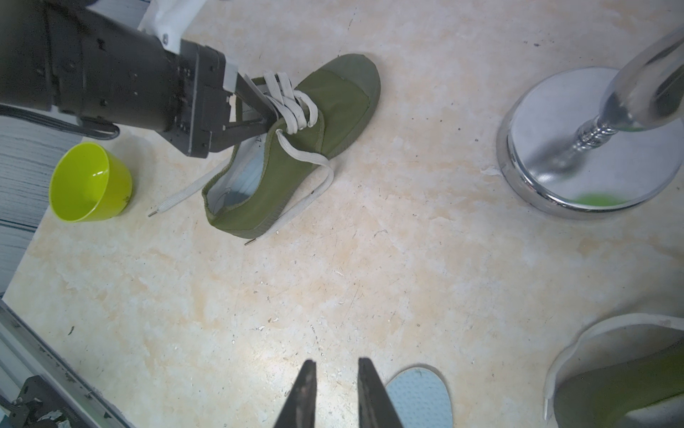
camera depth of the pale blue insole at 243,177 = 0.28m.
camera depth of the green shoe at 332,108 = 0.27m.
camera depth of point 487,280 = 0.25m.
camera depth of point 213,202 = 0.27m.
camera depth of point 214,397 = 0.30m.
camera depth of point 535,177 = 0.24m.
